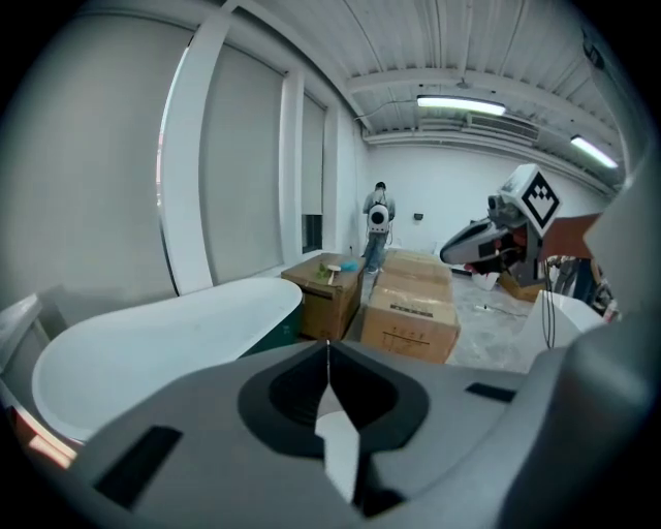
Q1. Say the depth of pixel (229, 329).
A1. approximately 0.79 m

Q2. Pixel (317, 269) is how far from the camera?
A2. approximately 1.20 m

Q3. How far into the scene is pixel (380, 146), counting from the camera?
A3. approximately 2.75 m

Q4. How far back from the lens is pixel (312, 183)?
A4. approximately 1.84 m

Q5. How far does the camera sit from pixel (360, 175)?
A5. approximately 2.68 m

